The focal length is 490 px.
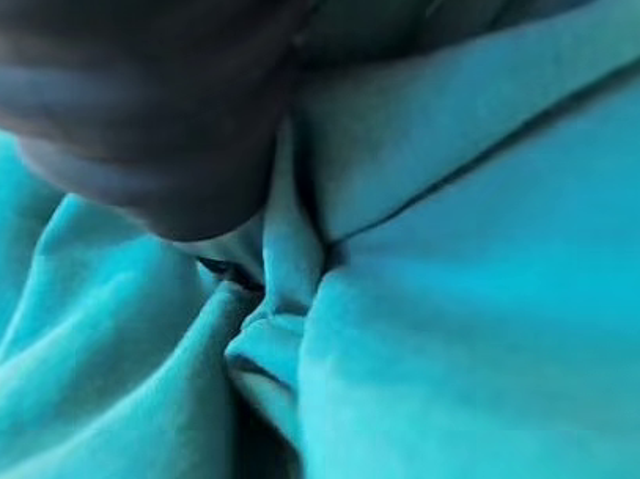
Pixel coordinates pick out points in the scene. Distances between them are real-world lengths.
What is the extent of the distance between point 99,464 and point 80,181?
1.44 inches

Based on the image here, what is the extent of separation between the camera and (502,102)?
0.07 m

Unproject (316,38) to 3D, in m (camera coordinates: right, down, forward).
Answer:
(0.000, -0.029, 0.071)

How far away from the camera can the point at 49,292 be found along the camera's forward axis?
3.77 inches

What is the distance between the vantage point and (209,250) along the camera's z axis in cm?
8.7

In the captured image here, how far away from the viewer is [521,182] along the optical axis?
6.9 centimetres

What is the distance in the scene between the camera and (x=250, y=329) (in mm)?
71

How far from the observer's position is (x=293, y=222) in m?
0.07

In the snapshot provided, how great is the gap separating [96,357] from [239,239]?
2.9 centimetres

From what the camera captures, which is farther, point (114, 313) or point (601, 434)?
point (114, 313)

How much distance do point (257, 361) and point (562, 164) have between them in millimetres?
51

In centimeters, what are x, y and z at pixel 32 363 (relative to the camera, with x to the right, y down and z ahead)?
(-4.5, 1.9, 8.2)

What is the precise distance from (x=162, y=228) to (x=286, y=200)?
20mm

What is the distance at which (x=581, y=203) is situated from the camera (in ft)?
0.20

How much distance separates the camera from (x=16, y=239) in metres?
0.11

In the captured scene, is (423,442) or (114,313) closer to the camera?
(423,442)

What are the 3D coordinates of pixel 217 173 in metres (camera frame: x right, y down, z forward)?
(-0.014, -0.009, 0.067)

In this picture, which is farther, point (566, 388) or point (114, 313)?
point (114, 313)

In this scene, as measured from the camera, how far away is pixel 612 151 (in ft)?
0.22

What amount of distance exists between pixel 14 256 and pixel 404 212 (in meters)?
0.08

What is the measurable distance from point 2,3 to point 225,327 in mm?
48
